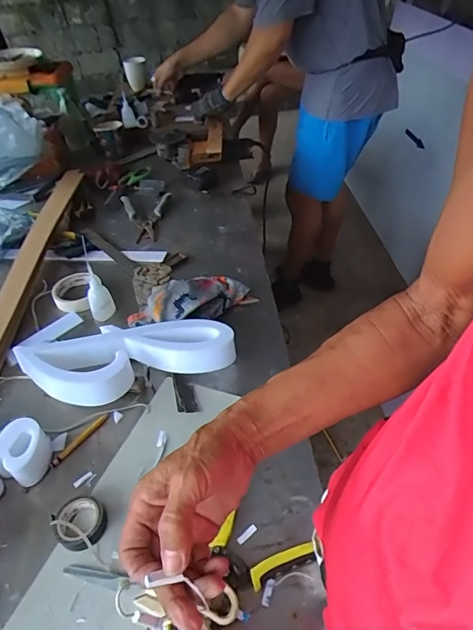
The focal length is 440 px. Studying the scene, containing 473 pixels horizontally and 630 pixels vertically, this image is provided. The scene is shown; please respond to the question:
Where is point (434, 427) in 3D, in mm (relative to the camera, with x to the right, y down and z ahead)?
(132, 75, 292)

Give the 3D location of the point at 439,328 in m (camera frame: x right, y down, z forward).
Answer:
(0.187, 0.012, 0.405)

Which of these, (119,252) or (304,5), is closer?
(119,252)

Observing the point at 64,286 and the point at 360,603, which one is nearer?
the point at 360,603

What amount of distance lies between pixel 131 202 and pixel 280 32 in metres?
0.606

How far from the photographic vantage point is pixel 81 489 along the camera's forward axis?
0.555 metres

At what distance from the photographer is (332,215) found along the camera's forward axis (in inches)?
66.32

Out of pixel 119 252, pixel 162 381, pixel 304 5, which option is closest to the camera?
pixel 162 381

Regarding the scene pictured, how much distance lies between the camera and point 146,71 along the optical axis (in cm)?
177.5

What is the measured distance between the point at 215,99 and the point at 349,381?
123.0cm

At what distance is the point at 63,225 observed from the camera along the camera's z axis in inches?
39.40

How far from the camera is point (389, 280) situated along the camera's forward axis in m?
1.863

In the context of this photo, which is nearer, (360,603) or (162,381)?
(360,603)

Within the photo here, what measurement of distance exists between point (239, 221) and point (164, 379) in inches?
18.79

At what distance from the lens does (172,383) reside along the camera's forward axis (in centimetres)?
65.6

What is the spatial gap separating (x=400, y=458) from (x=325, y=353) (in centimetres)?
13.1

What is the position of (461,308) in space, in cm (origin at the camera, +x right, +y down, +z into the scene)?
(19.8, -0.6, 38.6)

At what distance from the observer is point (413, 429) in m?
0.302

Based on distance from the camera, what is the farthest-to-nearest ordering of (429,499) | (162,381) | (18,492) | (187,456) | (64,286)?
(64,286)
(162,381)
(18,492)
(187,456)
(429,499)

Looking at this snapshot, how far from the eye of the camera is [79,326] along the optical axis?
30.08 inches

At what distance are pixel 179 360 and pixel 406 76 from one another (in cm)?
174.1

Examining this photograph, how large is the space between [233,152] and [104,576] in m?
1.070

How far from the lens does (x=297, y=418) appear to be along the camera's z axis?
39.0 cm
